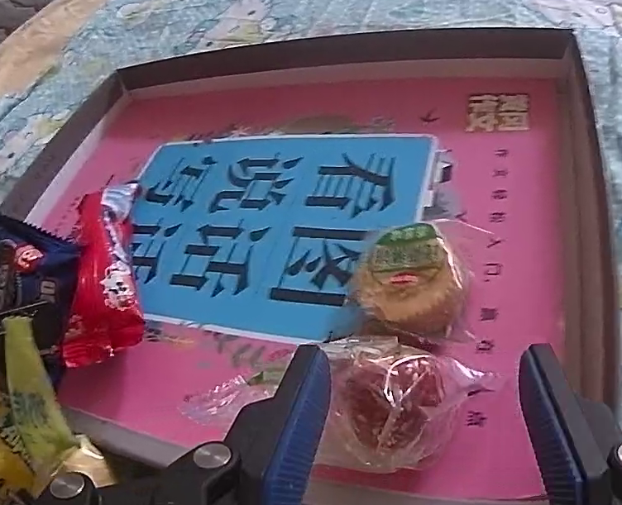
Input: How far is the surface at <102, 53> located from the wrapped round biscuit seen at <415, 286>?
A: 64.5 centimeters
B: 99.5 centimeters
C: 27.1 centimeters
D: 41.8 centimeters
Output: D
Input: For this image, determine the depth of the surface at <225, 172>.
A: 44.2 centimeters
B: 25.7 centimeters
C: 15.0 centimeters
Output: B
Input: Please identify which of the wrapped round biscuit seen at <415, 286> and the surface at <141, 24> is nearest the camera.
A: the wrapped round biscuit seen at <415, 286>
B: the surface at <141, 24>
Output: A
